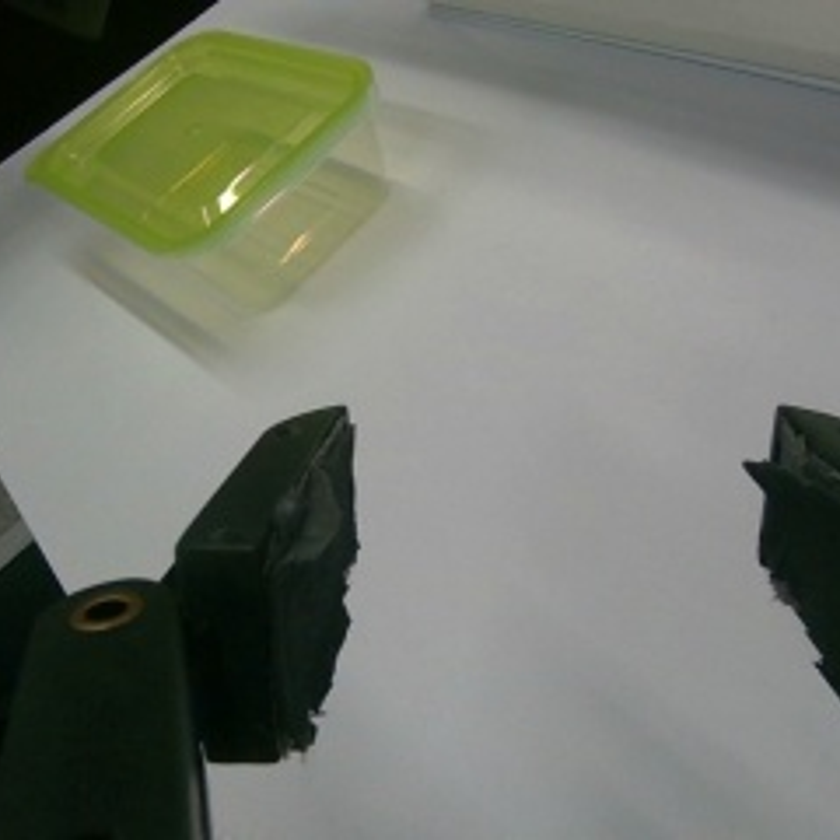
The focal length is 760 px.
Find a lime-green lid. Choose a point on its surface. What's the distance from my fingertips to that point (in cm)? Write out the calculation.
Where the fingertips would meet: at (555, 463), depth: about 11.2 cm
Lime-green lid: at (211, 131), depth: about 31.1 cm
Ahead = object depth - fingertip depth = 31.1 - 11.2 = 19.9 cm
Right of the fingertips: about -12.5 cm
Down from the fingertips: about -12.5 cm
Distance = sqrt(ahead^2 + right^2 + down^2) = sqrt(19.9^2 + (-12.5)^2 + (-12.5)^2) = 26.6 cm
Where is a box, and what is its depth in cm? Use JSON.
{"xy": [236, 197], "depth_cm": 27.7}
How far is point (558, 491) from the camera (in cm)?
21.9
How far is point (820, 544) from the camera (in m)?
0.09
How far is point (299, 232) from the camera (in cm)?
32.8
